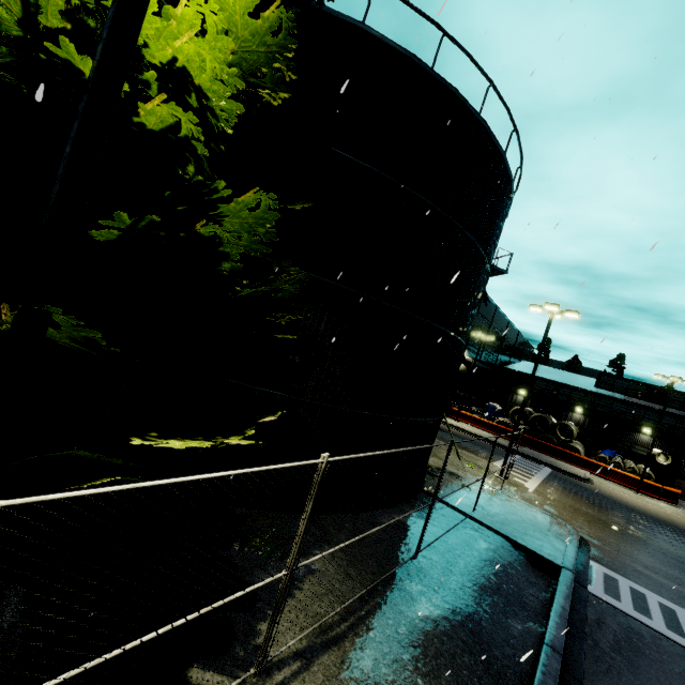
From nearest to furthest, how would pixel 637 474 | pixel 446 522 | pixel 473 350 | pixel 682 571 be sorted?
pixel 446 522, pixel 682 571, pixel 637 474, pixel 473 350

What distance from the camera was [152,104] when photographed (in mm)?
3035

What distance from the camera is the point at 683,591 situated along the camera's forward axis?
1216 centimetres

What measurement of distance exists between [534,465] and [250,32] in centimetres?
3145

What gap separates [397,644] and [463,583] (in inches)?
124

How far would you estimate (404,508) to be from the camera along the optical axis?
11383mm

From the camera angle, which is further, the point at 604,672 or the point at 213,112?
the point at 604,672

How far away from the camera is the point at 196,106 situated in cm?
374

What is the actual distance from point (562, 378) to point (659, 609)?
38.1m

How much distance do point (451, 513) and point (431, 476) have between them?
3444 mm

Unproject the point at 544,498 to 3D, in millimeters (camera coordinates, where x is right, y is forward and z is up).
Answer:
(10916, 18531, -8426)

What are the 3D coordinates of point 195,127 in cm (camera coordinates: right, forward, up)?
(-136, 316, 198)

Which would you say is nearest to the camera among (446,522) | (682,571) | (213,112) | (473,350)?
(213,112)

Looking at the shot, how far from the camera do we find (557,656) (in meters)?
6.58

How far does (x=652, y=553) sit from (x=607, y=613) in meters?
9.06

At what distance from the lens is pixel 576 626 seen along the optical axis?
26.5 feet

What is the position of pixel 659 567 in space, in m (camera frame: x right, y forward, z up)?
(12.70, 13.71, -9.02)

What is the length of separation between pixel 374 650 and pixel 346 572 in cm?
177

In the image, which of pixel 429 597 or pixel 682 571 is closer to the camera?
pixel 429 597

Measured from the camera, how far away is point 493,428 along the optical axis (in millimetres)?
35781

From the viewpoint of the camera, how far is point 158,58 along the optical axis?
11.1 ft

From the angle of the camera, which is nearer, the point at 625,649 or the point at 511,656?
the point at 511,656

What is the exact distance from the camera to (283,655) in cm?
507
